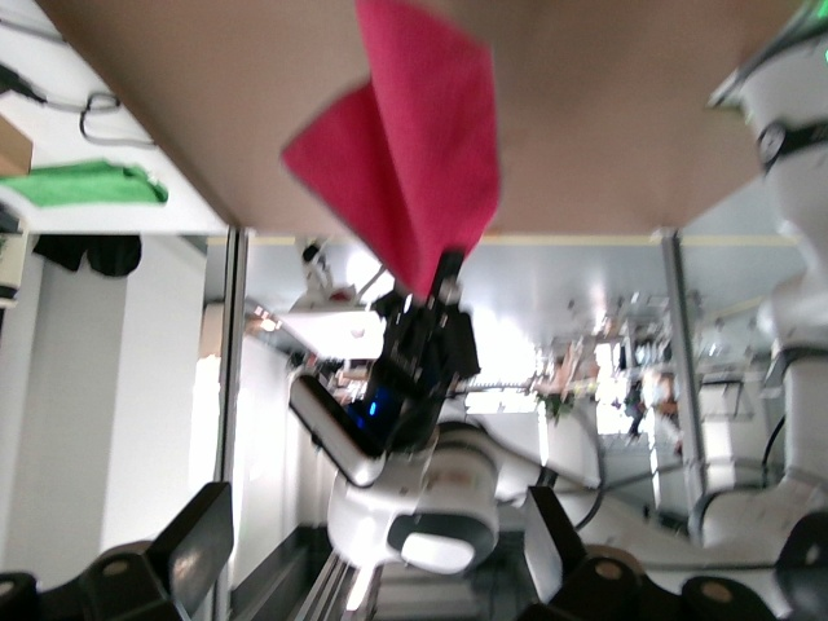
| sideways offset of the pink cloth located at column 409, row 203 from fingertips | 0.7 cm to the right |
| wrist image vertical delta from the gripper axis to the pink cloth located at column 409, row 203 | 12.3 cm up |
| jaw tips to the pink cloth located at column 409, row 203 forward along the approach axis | 30.1 cm |
